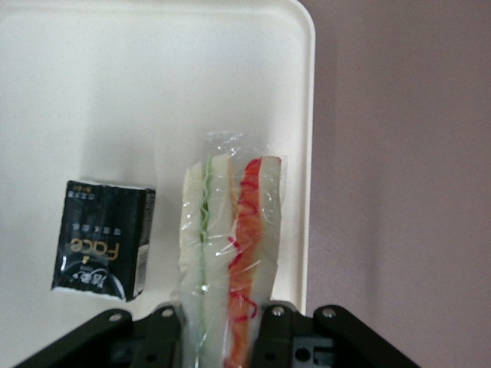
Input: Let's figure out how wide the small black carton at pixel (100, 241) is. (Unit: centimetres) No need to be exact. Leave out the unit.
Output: 6
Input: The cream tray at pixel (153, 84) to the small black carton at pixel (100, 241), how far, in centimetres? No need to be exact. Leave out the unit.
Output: 12
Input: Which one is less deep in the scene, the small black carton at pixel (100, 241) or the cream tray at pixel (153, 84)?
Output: small black carton
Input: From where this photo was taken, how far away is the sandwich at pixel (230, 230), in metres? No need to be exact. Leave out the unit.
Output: 0.13
